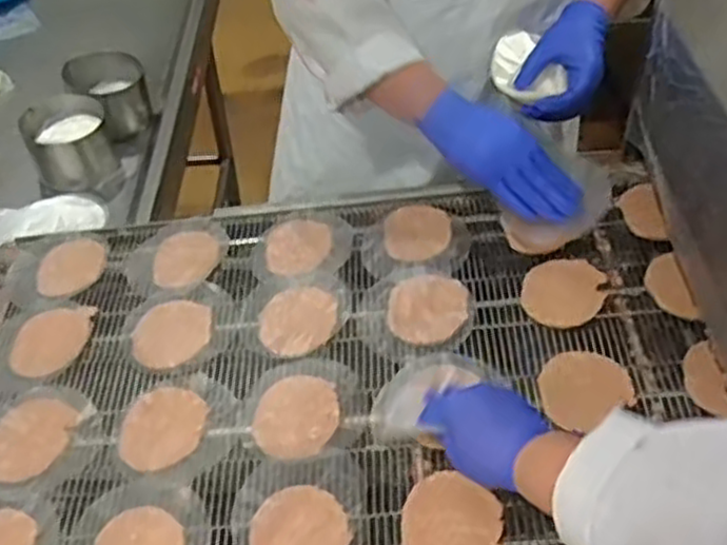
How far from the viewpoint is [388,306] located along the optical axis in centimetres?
82.8

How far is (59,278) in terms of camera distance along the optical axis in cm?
90.8

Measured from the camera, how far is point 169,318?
846 mm

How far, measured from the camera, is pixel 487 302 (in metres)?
0.821

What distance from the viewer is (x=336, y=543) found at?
654mm

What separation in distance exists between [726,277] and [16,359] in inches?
27.69

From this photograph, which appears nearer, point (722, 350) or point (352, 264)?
point (722, 350)

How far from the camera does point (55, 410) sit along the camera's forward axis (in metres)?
0.781

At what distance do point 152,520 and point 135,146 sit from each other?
3.222ft

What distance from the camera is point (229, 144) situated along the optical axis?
2426 mm

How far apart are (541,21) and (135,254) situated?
0.544m

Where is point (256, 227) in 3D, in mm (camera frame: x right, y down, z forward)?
(-130, -55, 953)

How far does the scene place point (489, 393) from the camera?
25.37 inches

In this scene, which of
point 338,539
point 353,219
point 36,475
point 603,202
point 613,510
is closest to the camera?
point 613,510

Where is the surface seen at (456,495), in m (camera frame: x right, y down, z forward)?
(0.079, 0.190, 0.665)

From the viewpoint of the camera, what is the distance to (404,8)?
865 mm

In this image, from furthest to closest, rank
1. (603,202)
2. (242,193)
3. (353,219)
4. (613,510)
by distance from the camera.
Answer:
1. (242,193)
2. (353,219)
3. (603,202)
4. (613,510)

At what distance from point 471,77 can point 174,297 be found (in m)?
0.422

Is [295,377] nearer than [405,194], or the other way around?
[295,377]

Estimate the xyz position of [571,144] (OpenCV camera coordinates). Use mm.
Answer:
(267, -164, 1000)

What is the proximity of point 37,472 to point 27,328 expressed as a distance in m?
0.176

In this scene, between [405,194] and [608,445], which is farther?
[405,194]

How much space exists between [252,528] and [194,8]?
1.476 meters
